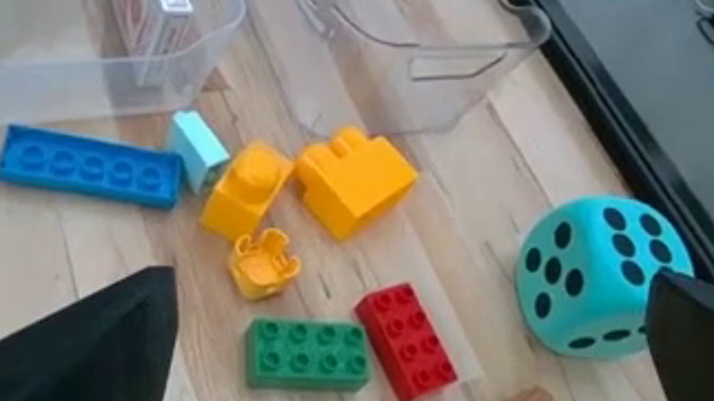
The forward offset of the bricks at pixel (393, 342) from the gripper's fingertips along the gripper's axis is 10 inches.
